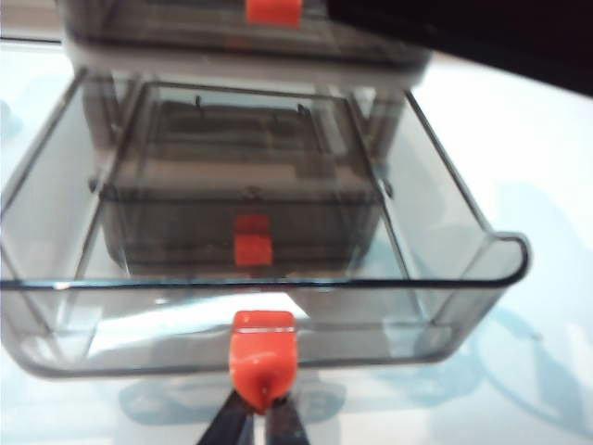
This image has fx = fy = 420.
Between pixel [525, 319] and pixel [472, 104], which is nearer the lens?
pixel [525, 319]

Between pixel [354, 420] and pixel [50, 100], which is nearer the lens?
pixel [354, 420]

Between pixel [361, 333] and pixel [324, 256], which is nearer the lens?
pixel [361, 333]

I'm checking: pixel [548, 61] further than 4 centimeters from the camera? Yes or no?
yes

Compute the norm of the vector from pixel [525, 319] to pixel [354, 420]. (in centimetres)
10.8

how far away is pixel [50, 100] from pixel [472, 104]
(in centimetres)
35.0

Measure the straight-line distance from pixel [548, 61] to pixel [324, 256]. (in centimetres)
13.6

